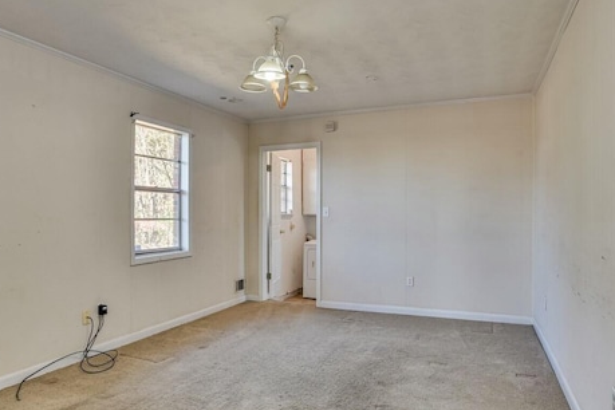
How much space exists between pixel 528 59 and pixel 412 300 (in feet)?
9.10

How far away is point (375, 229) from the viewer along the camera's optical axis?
5.18m

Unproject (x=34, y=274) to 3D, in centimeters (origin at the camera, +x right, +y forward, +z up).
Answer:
(-199, 313, -50)

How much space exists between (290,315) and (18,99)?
11.0ft

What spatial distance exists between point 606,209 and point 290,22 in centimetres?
205

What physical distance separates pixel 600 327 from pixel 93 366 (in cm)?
337

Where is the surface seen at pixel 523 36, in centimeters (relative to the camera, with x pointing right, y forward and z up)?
(151, 308, 118)

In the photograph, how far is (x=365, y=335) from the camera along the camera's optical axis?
13.8 ft

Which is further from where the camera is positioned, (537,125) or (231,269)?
(231,269)

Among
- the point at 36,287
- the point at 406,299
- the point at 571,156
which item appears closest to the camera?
the point at 571,156

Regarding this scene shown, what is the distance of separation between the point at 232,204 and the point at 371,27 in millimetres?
3151

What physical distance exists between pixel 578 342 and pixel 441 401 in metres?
0.87

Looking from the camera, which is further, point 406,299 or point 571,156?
point 406,299

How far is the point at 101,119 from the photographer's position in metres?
3.69

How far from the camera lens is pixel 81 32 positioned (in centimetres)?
297

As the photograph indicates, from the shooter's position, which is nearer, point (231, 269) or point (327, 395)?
point (327, 395)

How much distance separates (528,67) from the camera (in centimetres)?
374

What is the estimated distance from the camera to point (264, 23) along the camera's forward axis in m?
2.83

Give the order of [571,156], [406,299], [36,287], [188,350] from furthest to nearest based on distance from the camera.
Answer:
[406,299] → [188,350] → [36,287] → [571,156]

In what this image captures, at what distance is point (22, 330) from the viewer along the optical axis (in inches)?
120

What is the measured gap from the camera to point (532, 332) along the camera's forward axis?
4.24m

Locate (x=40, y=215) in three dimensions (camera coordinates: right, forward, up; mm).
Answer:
(-1967, 3181, -75)

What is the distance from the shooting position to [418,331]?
4319 mm
